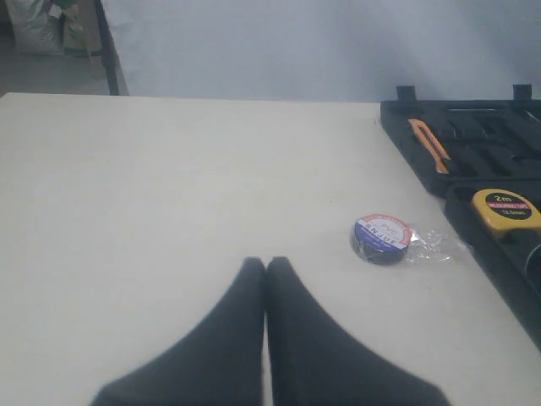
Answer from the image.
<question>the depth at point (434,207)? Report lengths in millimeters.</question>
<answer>416 mm.</answer>
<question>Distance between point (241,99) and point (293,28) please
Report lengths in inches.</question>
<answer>5.7 in.</answer>
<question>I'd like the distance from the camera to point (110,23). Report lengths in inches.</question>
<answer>24.4 in.</answer>
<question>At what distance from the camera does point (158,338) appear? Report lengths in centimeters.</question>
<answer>36.5 cm.</answer>
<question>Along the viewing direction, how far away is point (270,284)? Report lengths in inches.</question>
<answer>3.8 in.</answer>
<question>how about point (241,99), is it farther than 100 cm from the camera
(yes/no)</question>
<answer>No.</answer>
